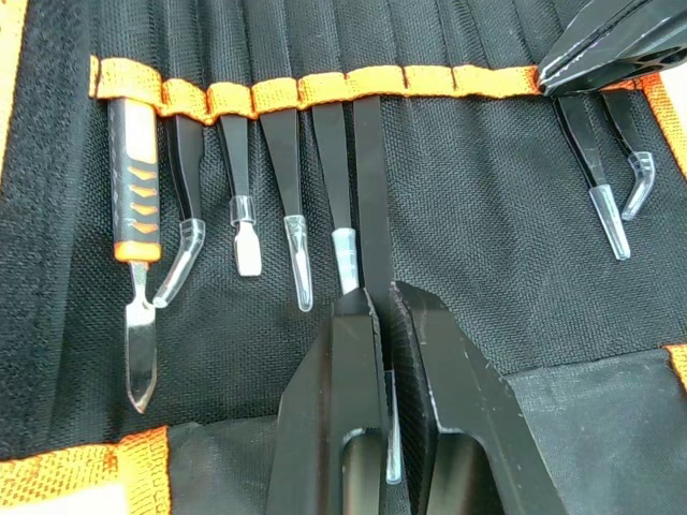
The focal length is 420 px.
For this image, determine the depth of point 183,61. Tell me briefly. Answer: 12.0 centimetres, roughly.
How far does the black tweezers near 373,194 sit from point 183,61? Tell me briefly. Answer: 6.6 centimetres or so.
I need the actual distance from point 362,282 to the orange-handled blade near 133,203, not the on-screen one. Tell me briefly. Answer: Roughly 6.0 centimetres.
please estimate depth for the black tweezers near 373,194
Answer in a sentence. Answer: It's roughly 12.0 centimetres from the lens.
